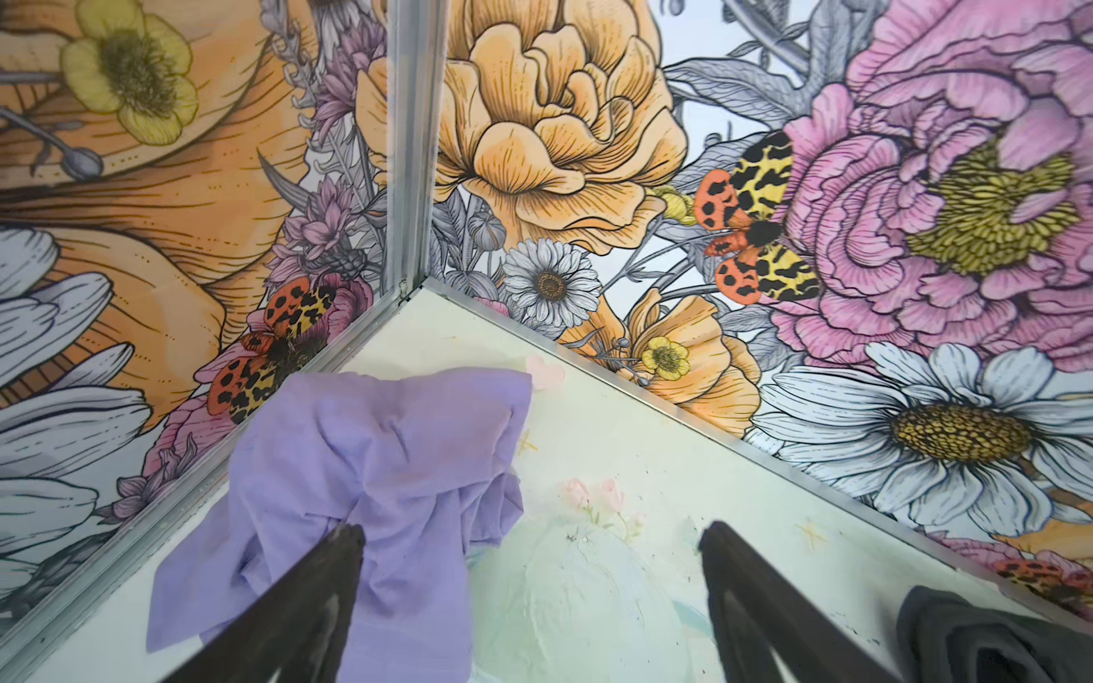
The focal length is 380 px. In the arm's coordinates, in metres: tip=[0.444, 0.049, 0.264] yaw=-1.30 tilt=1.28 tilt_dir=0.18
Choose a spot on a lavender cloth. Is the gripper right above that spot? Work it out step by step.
Lavender cloth: pixel (385, 456)
Going straight down, the gripper lands at: (439, 668)
Gap right in the picture: about -0.054 m
Gap up in the picture: about 0.088 m
Picture right, in the arm's axes = (cos(yaw), sin(yaw)) = (cos(-1.30), sin(-1.30)) = (0.267, -0.964)
Picture up, in the arm's axes = (-sin(yaw), cos(yaw)) = (0.964, 0.267)
Move = gap right * picture right + gap up * picture up = -0.054 * (0.267, -0.964) + 0.088 * (0.964, 0.267) = (0.070, 0.076) m
Goal = tip + move = (0.444, 0.049) + (0.070, 0.076) = (0.514, 0.125) m
Distance to move = sqrt(0.070^2 + 0.076^2) = 0.103 m
Lined up (within 0.02 m)? 0.103 >= 0.02, so no
